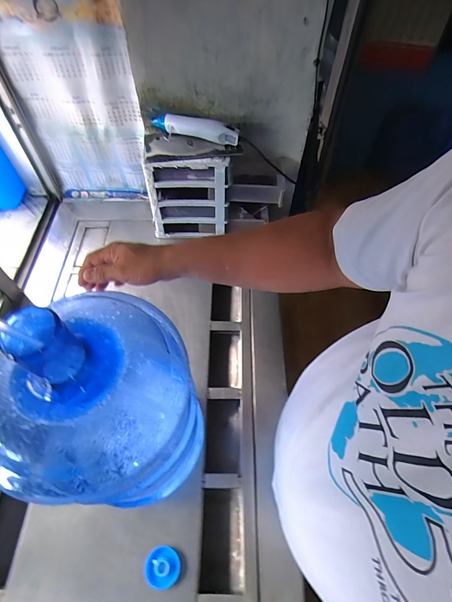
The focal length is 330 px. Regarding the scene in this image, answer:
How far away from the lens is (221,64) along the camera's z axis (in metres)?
0.734

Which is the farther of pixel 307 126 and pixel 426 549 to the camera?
pixel 307 126

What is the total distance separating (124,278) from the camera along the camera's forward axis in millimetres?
423

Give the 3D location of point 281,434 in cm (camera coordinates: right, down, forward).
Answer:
(6.8, 16.2, 40.3)

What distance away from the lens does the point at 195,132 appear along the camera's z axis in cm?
80.7

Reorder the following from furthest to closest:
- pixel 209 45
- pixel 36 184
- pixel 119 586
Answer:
pixel 36 184 → pixel 209 45 → pixel 119 586

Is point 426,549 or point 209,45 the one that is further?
point 209,45

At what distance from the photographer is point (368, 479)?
247 millimetres

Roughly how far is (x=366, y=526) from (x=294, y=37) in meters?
0.867

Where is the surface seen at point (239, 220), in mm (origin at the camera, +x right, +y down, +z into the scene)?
(39, -231, 956)

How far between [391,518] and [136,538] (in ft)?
1.751

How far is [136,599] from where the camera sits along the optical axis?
1.811 ft

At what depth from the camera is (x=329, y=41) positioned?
997 millimetres

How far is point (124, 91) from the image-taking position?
82.1 centimetres

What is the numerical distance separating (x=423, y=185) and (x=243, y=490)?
62.0 cm

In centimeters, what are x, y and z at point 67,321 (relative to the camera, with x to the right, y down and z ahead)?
(-19.3, 2.4, 40.6)

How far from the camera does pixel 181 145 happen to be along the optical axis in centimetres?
81.6

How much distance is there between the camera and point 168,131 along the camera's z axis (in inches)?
32.37

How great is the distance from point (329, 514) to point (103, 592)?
0.496 m

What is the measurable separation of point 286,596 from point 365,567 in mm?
435

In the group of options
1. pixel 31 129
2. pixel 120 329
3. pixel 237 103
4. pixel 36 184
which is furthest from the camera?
pixel 36 184

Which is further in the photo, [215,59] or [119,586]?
[215,59]

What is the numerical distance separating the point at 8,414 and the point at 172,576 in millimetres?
437
